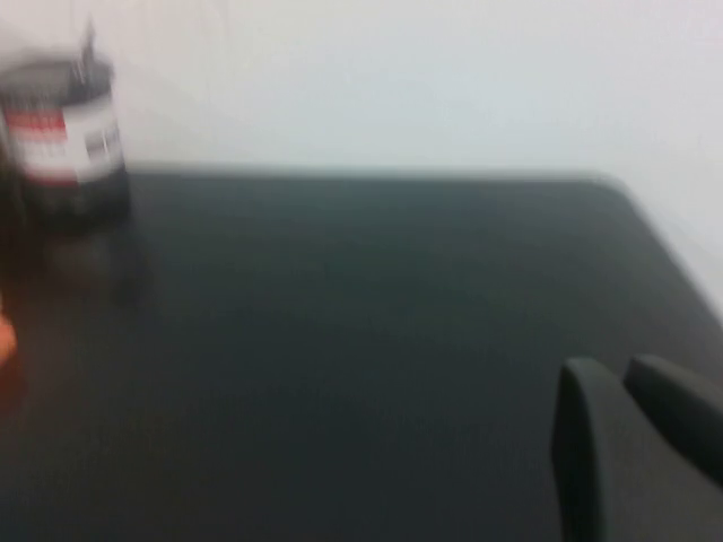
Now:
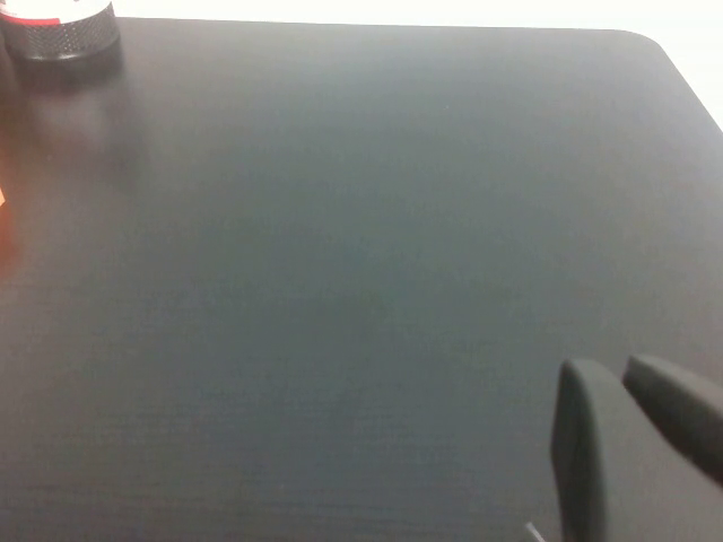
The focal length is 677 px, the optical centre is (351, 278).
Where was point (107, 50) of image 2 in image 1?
[119, 205]
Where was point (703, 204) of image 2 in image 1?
[670, 347]
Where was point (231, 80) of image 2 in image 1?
[232, 232]
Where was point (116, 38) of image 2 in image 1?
[127, 195]
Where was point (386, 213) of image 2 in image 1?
[376, 360]
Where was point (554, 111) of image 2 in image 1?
[528, 257]
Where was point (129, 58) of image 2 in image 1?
[139, 212]
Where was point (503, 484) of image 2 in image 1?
out of view
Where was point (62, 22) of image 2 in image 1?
[79, 183]
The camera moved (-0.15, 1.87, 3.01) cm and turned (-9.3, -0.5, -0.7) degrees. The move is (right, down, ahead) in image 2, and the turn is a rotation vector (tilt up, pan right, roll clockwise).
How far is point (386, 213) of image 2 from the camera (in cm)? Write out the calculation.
In image 1: (376, 360)
Lens distortion: small
With the camera's turn undone = (376, 360) rotated by (9.3, 0.5, 0.7) degrees = (381, 250)
Shift in y = 250 - 213 = 37 px
Pixels from centre = 250 - 278 = -28 px
Depth = (focal length * move down - pixels from centre * move ahead) / shift = (677 * 1.87 - (-28) * 3.01) / 37 = (1265.99 - (-84.28)) / 37 = 1350.27 / 37 = 36.5 cm
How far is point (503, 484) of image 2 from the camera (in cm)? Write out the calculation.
In image 1: out of view, so can't triangulate
Depth by eye ≈ 25.5 cm
